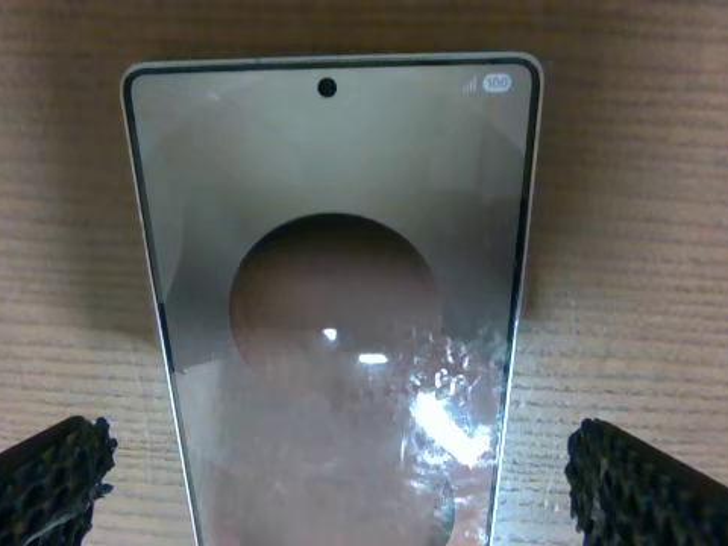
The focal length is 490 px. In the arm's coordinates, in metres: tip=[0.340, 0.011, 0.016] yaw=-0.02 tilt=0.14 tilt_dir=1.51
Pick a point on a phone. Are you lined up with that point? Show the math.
Phone: pixel (334, 169)
Going straight down, the gripper lands at: (336, 384)
Error right in the picture ~ 0.000 m
Error up in the picture ~ 0.051 m
Picture right, in the arm's axes = (cos(yaw), sin(yaw)) = (cos(-0.02), sin(-0.02)) = (1.000, -0.020)
Picture up, in the arm's axes = (-sin(yaw), cos(yaw)) = (0.020, 1.000)
Move = error right * picture right + error up * picture up = 0.000 * (1.000, -0.020) + 0.051 * (0.020, 1.000) = (0.001, 0.051) m
Goal = tip + move = (0.340, 0.011) + (0.001, 0.051) = (0.341, 0.062) m
Length of the move = sqrt(0.001**2 + 0.051**2) = 0.051 m
Lined up (within 0.02 m)? 0.051 >= 0.02, so no
